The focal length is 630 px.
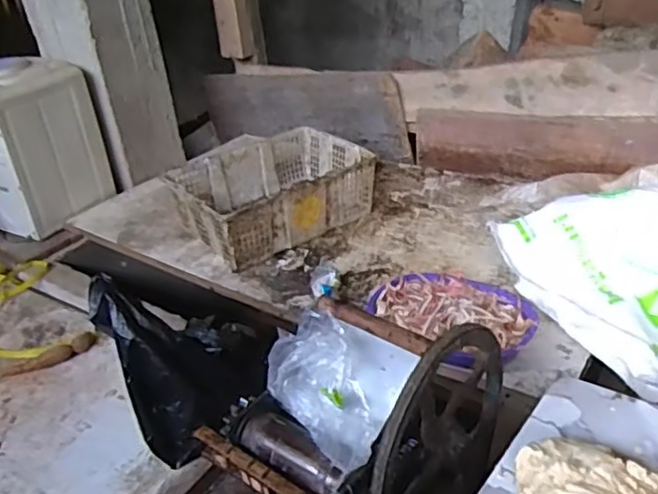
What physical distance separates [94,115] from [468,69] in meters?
1.059

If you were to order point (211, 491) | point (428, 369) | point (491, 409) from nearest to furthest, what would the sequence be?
point (428, 369), point (491, 409), point (211, 491)

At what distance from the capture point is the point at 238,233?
4.683 ft

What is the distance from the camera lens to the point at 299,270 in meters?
1.492

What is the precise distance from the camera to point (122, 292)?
1036 millimetres

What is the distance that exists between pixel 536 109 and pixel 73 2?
1.285 metres

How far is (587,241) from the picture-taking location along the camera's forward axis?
1171 millimetres

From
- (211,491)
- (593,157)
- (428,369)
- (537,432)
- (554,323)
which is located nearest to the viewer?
(428,369)

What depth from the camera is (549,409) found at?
74.0 cm

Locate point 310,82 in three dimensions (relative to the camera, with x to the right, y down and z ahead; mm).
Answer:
(-60, -531, 2003)

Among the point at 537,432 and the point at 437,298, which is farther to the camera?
the point at 437,298

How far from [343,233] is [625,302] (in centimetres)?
68.9

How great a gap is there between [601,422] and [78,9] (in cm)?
163.0

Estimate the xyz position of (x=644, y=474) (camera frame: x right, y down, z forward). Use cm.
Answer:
(29.0, 20.8, 59.2)

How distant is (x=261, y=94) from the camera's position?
218.7cm

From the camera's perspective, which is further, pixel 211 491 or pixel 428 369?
pixel 211 491

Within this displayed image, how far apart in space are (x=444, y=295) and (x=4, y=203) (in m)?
1.269

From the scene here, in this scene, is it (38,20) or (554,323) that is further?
(38,20)

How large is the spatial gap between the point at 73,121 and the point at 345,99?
80.8cm

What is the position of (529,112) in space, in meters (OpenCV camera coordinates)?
(0.536, -0.363, 1.683)

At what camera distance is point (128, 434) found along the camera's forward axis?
1.096 m

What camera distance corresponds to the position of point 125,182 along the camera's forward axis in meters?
1.920

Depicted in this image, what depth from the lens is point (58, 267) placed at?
162.5 centimetres
